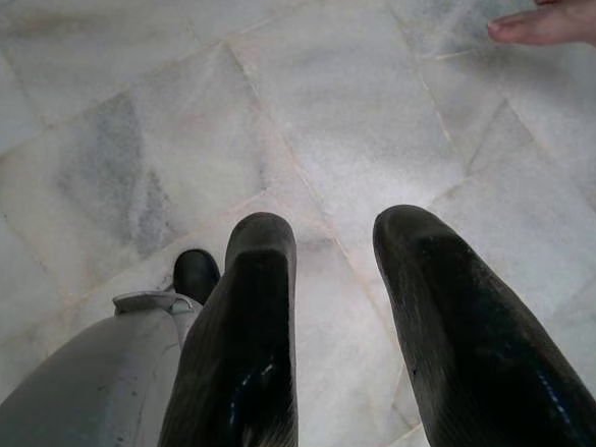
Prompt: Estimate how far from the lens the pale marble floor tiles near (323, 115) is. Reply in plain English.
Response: Depth: 0.642 metres.

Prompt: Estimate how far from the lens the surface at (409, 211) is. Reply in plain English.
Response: Depth: 0.091 metres.

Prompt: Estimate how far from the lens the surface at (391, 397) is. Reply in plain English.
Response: Depth: 0.644 metres.

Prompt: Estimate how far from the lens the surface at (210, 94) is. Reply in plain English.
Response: Depth: 0.620 metres.

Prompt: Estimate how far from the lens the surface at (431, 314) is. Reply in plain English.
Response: Depth: 0.065 metres.

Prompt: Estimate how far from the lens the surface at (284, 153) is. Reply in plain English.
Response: Depth: 0.634 metres.

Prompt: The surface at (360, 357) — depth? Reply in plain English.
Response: That's 0.641 metres.

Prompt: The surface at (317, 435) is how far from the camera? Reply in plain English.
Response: It's roughly 0.635 metres from the lens.

